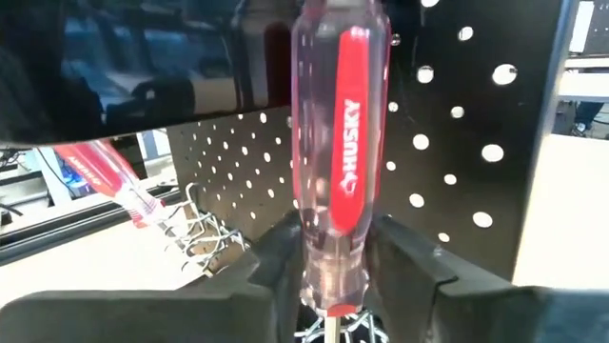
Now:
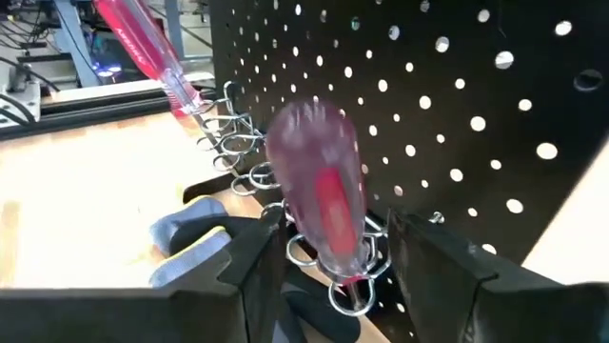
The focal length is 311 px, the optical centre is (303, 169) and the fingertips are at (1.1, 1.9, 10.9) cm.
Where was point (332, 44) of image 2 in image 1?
[275, 142]
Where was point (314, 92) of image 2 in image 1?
[268, 186]
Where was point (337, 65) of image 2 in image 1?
[283, 160]
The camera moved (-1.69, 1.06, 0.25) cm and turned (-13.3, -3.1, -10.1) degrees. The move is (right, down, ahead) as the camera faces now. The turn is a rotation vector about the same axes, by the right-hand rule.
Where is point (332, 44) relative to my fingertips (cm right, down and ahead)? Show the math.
Match in image 1: (275, 142)
Lens distortion: small
With the camera's turn undone = (275, 142) rotated by (13.3, 3.1, 10.1) degrees = (303, 64)
Shift in x = 303 − 332 = -29 px
Pixels from centre = 303 − 303 = 0 px
Depth = (focal length × move right − pixels from centre × move ahead) / shift = (311 × (-1.69) − 0 × 0.25) / (-29) = (-525.59 − 0) / (-29) = -525.59 / (-29) = 18.1 cm
Right of the camera = (x − centre x) × depth / focal length = (332 − 303) × 18.1 / 311 = 1.7 cm
Down from the camera = (y − centre y) × depth / focal length = (44 − 169) × 18.1 / 311 = -7.3 cm
From the fingertips = (right, down, depth) − fingertips = (1.7, -7.3, 18.1) − (1.1, 1.9, 10.9) = (0.6, -9.2, 7.2) cm
Between the fingers? no
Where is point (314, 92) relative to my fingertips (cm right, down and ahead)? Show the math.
Match in image 1: (268, 186)
Lens distortion: small
With the camera's turn undone = (268, 186) rotated by (13.3, 3.1, 10.1) degrees = (288, 109)
Shift in x = 288 − 314 = -26 px
Pixels from centre = 288 − 303 = -15 px
Depth = (focal length × move right − pixels from centre × move ahead) / shift = (311 × (-1.69) − (-15) × 0.25) / (-26) = (-525.59 − (-3.75)) / (-26) = -521.84 / (-26) = 20.1 cm
Right of the camera = (x − centre x) × depth / focal length = (314 − 303) × 20.1 / 311 = 0.7 cm
Down from the camera = (y − centre y) × depth / focal length = (92 − 169) × 20.1 / 311 = -5.0 cm
From the fingertips = (right, down, depth) − fingertips = (0.7, -5.0, 20.1) − (1.1, 1.9, 10.9) = (-0.4, -6.9, 9.2) cm
Between the fingers? no
